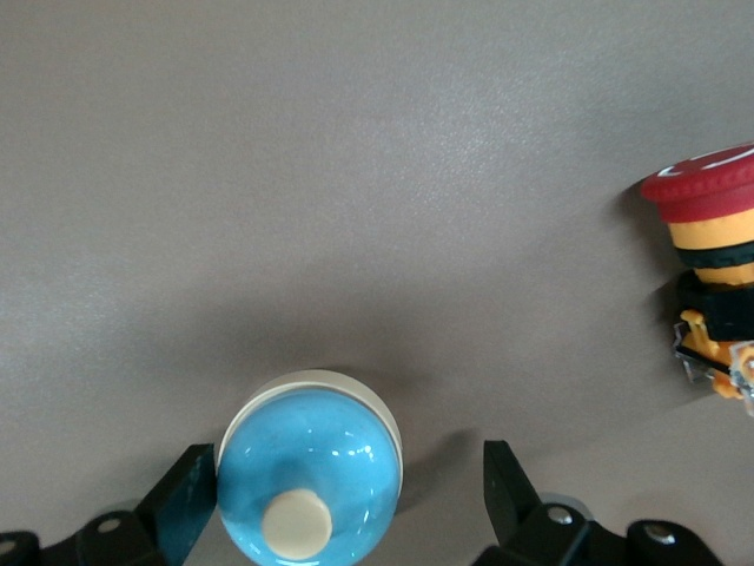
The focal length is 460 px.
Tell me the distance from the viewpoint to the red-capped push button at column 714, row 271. I'd estimate 0.132 m.
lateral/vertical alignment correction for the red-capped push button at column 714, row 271 0.108 m to the right and 0.067 m up.
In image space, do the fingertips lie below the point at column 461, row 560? No.
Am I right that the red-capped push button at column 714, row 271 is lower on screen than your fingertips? No.
